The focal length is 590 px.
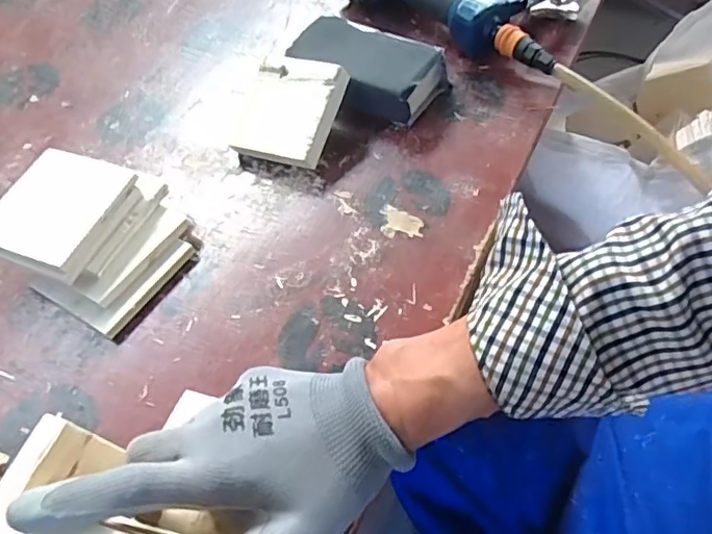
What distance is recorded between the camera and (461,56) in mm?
553

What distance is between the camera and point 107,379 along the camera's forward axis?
44.1 centimetres

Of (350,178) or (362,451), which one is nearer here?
(362,451)

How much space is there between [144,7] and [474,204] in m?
0.457

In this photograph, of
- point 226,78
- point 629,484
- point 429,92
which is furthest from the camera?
point 226,78

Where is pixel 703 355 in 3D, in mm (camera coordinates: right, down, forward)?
(176, 45, 277)

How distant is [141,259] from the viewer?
0.475m

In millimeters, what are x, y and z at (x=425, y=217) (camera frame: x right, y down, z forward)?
(57, -40, 467)

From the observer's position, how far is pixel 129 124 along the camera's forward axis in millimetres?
584

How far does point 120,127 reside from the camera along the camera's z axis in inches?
22.92

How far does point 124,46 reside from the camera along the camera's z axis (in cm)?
64.4

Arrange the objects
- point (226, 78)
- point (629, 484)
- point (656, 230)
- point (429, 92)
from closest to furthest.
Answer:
point (656, 230)
point (629, 484)
point (429, 92)
point (226, 78)

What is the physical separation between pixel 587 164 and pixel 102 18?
0.540 metres

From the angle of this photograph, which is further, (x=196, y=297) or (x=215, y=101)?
(x=215, y=101)

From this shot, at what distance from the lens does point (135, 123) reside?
1.912 feet

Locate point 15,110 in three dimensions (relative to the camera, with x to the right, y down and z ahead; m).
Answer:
(-0.323, -0.151, 0.617)

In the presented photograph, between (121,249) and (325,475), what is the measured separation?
0.264 m

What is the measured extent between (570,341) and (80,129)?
500mm

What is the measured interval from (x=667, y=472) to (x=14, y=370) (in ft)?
1.616

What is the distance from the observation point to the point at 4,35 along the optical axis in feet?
2.256

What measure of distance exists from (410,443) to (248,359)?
0.158 metres

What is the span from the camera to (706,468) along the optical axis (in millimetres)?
420

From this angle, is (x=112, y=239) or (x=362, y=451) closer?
(x=362, y=451)
